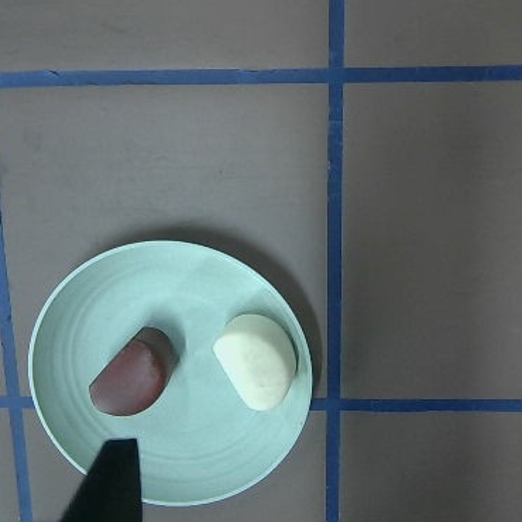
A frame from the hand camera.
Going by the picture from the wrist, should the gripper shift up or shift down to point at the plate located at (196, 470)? down
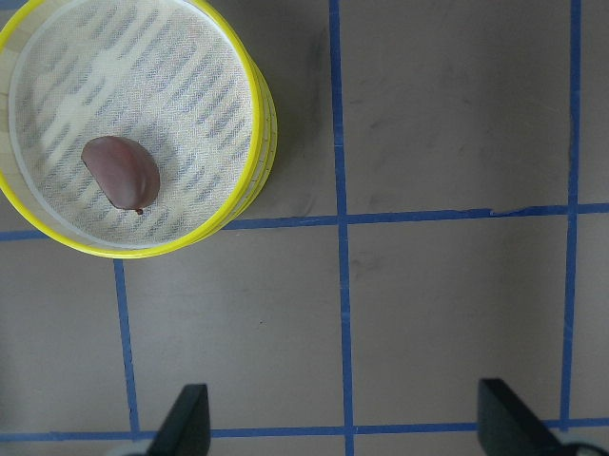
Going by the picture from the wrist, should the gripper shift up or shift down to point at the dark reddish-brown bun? up
